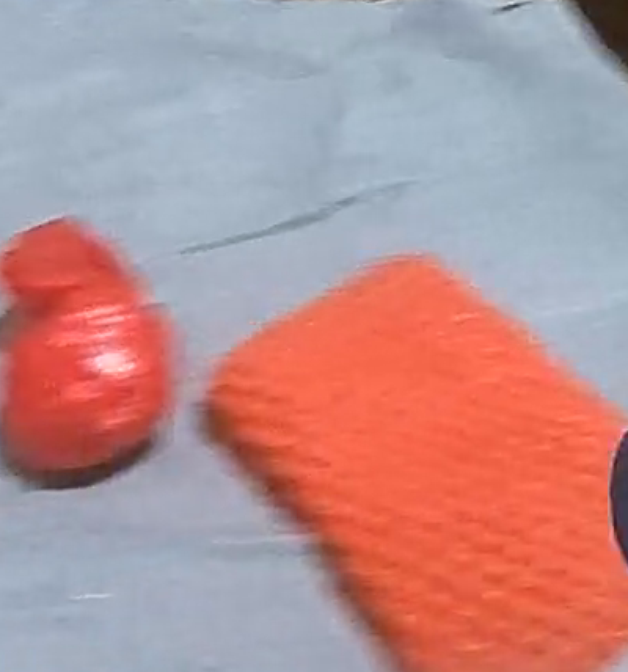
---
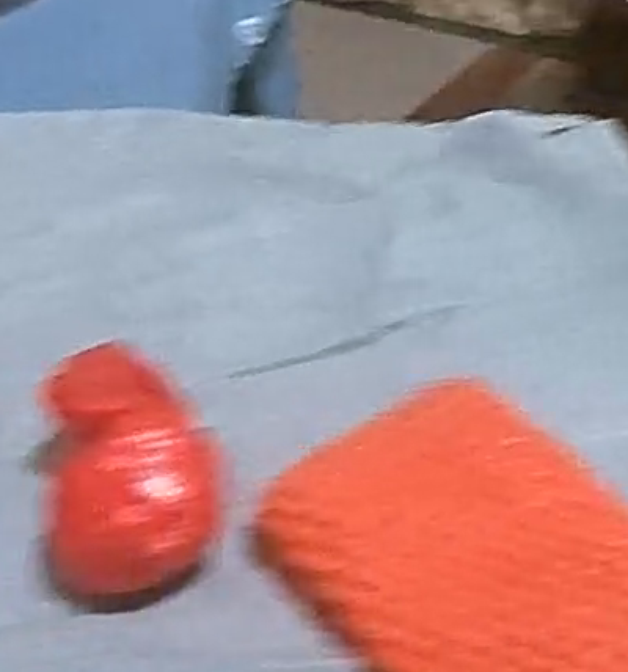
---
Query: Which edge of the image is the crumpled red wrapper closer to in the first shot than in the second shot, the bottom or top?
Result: top
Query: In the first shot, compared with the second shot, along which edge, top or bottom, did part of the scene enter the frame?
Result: bottom
